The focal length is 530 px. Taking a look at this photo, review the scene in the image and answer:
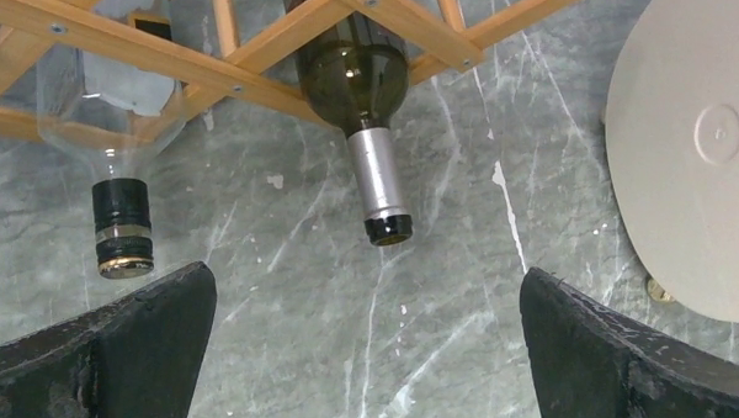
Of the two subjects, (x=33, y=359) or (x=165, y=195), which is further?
(x=165, y=195)

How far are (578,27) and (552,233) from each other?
20.9 centimetres

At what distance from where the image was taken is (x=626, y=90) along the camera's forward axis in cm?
40.0

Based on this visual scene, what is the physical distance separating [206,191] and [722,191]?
345 millimetres

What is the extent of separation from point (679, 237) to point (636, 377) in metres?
0.323

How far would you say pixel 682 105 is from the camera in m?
0.339

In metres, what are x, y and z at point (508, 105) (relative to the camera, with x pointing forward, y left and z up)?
(0.455, -0.120, 0.089)

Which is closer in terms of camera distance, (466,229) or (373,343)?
(373,343)

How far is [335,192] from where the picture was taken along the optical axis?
0.411m

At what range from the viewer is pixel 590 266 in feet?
1.370

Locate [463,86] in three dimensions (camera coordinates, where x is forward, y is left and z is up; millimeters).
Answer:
(456, -81, 105)

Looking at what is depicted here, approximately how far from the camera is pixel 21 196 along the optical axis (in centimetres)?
38.1

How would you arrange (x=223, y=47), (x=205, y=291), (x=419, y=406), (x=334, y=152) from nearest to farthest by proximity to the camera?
(x=205, y=291) < (x=223, y=47) < (x=419, y=406) < (x=334, y=152)

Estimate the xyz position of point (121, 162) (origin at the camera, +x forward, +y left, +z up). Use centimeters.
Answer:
(31.5, 14.5, 2.7)

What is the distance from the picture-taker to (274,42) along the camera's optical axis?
0.312 meters

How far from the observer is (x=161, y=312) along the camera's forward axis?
11.6 centimetres

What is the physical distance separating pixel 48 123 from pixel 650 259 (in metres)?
0.411

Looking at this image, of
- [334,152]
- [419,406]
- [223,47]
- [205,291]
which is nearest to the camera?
[205,291]

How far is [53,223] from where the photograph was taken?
0.377 metres

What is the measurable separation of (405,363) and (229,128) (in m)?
0.221

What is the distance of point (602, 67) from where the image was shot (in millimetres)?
482

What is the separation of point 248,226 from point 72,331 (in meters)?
0.299

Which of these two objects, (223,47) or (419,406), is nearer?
(223,47)
